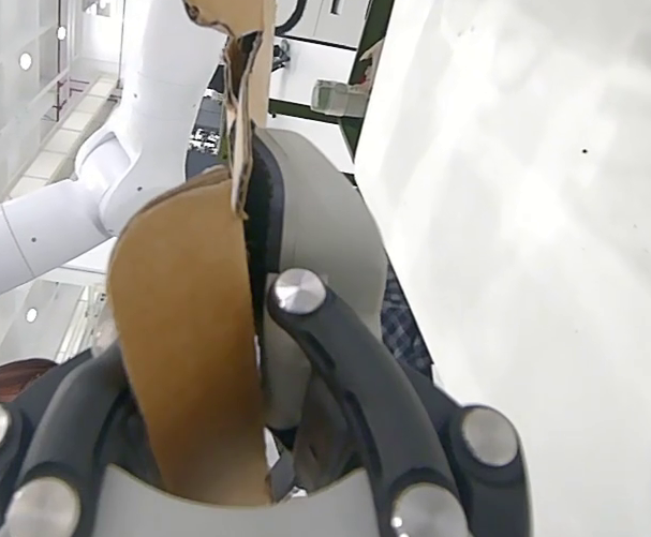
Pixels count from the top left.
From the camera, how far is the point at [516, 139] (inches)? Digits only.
14.0
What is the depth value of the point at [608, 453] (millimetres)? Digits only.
276
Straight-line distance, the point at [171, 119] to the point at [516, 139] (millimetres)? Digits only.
277
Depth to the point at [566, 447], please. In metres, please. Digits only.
0.307
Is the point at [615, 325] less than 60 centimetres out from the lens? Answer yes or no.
yes
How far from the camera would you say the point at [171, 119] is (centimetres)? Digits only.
42.0
